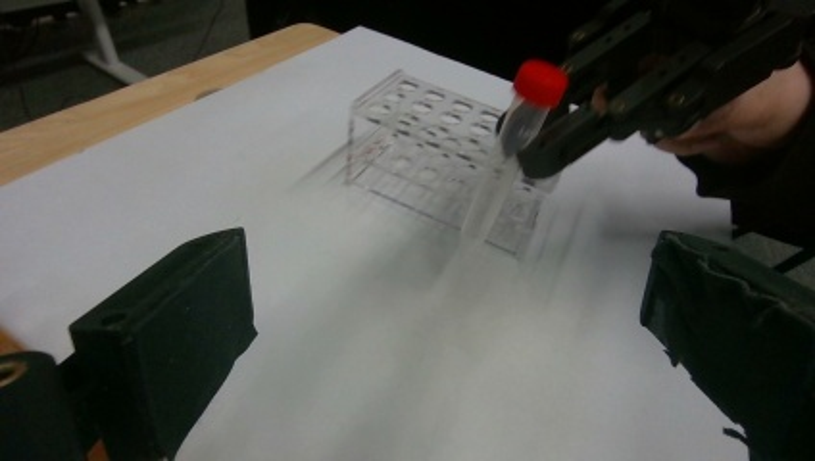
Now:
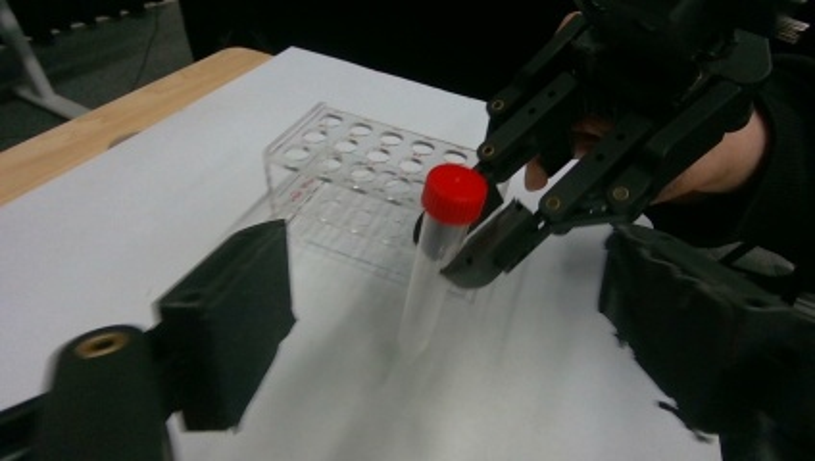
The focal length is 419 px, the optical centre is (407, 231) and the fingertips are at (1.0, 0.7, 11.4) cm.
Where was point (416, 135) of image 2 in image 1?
[484, 106]
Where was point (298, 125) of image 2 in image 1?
[380, 87]
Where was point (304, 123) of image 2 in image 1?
[385, 85]
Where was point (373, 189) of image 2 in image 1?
[446, 144]
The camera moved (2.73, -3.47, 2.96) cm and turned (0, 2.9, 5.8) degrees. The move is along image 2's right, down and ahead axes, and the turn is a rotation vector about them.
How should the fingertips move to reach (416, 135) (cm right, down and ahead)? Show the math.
Same point in image 1: (484, 106)
Lens distortion: small
Corrected for the turn = (484, 106) rotated by (0, -2.9, -5.8) degrees = (449, 101)
Parallax in y = 101 - 135 = -34 px
Pixels from centre = 101 - 231 = -130 px
Depth = (focal length * move down - pixels from centre * move ahead) / parallax = (419 * (-3.47) - (-130) * 2.96) / (-34) = (-1453.93 - (-384.8)) / (-34) = -1069.13 / (-34) = 31.4 cm
Right of the camera = (x - centre x) * depth / focal length = (416 - 407) * 31.4 / 419 = 0.7 cm
Down from the camera = (y - centre y) * depth / focal length = (135 - 231) * 31.4 / 419 = -7.2 cm
Offset = (right, down, depth) - fingertips = (0.7, -7.2, 31.4) - (1.0, 0.7, 11.4) = (-0.3, -7.9, 20.0) cm
Between the fingers? no
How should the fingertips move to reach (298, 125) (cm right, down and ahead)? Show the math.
Same point in image 1: (380, 87)
Lens distortion: small
Corrected for the turn = (380, 87) rotated by (0, -2.9, -5.8) degrees = (344, 91)
Parallax in x = 344 - 298 = 46 px
Pixels from centre = 344 - 407 = -63 px
Depth = (focal length * move right - pixels from centre * move ahead) / parallax = (419 * 2.73 - (-63) * 2.96) / 46 = (1143.87 - (-186.48)) / 46 = 1330.35 / 46 = 28.9 cm
Right of the camera = (x - centre x) * depth / focal length = (298 - 407) * 28.9 / 419 = -7.5 cm
Down from the camera = (y - centre y) * depth / focal length = (125 - 231) * 28.9 / 419 = -7.3 cm
Offset = (right, down, depth) - fingertips = (-7.5, -7.3, 28.9) - (1.0, 0.7, 11.4) = (-8.5, -8.0, 17.5) cm
Between the fingers? no
